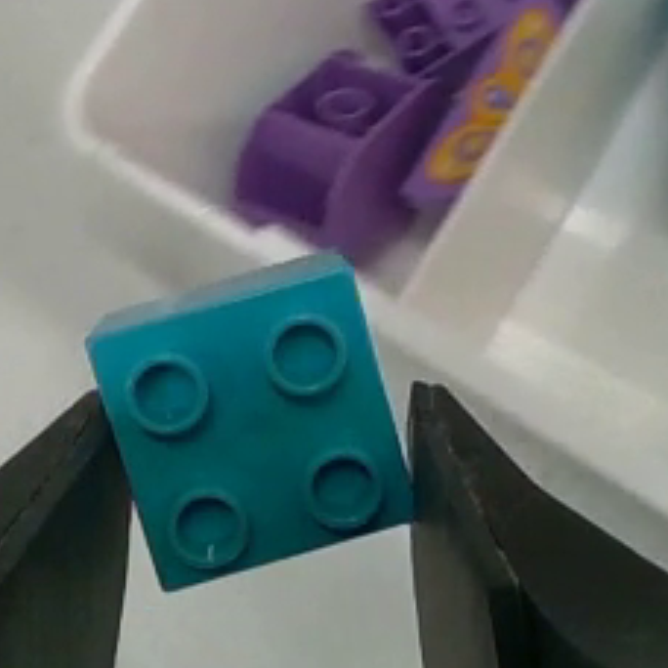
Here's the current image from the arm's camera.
the cyan lego located at (238, 385) camera range (meters) = 0.130
the cyan lego located at (238, 385) width estimate (meters) = 0.030
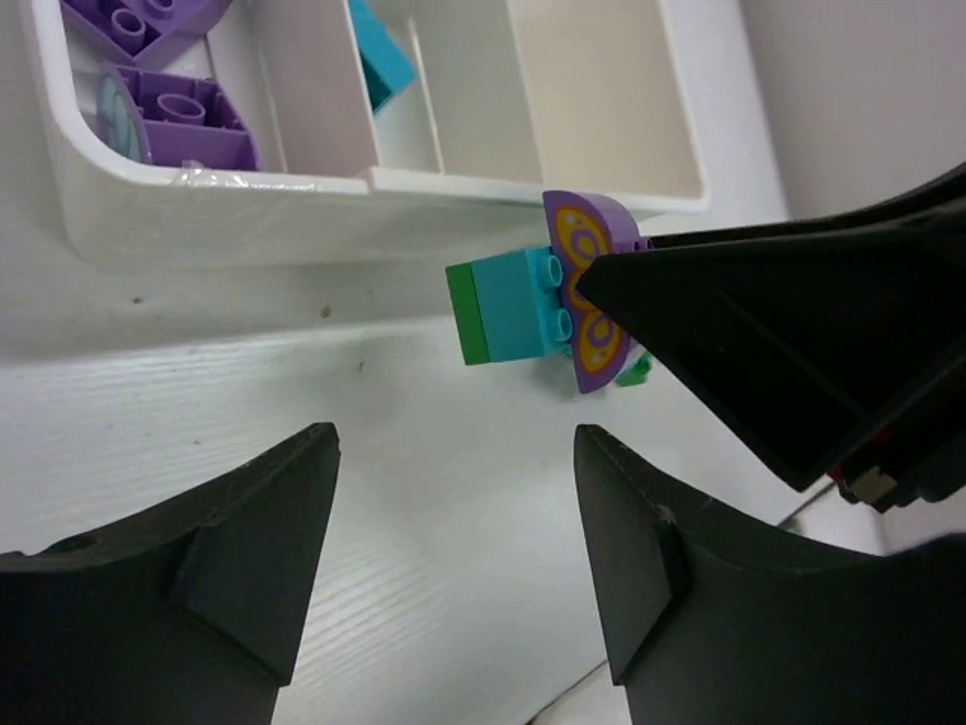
the white three-compartment plastic tray located at (578, 109) camera range (meters) = 0.328
the small teal brick located at (529, 325) width estimate (meters) = 0.024
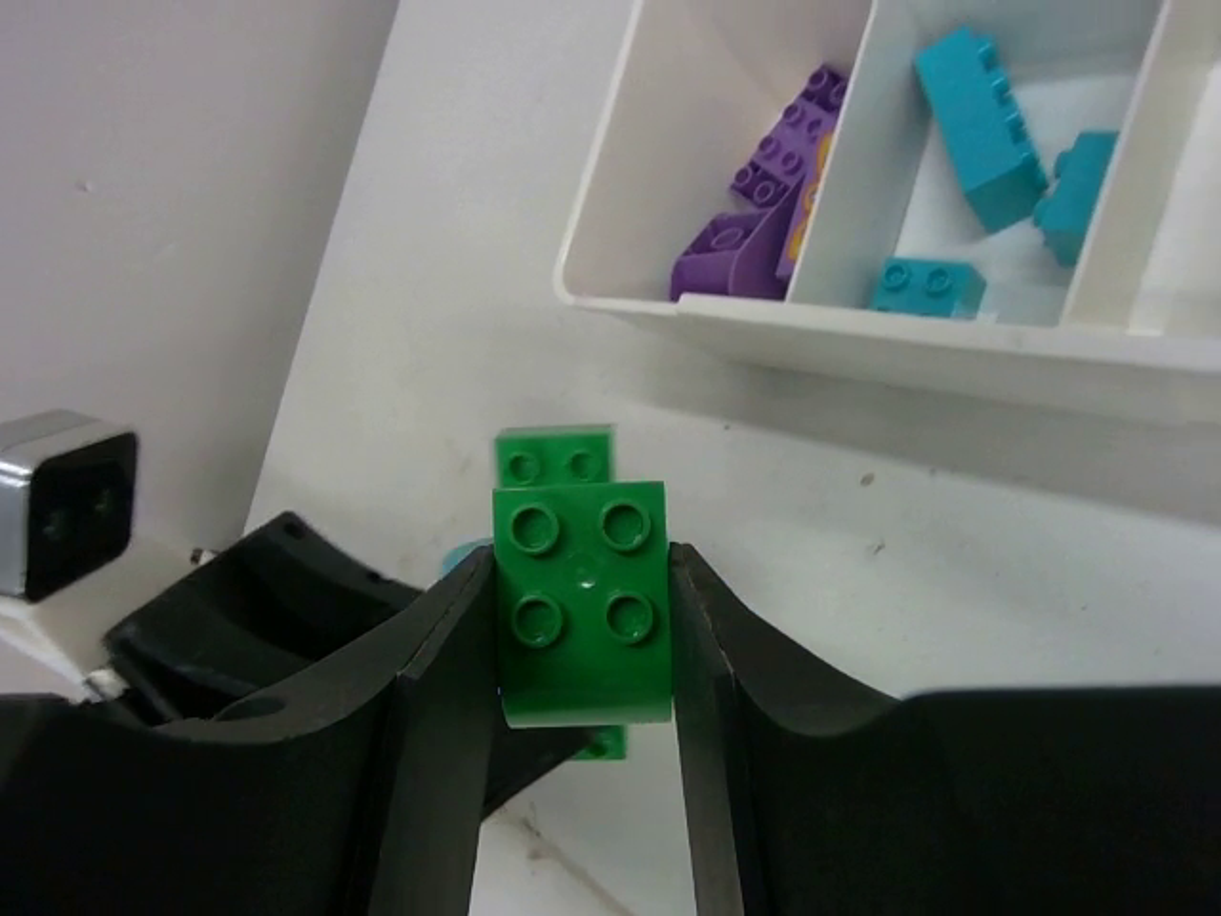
the cyan lego located at (964, 81) camera range (meters) = 0.250
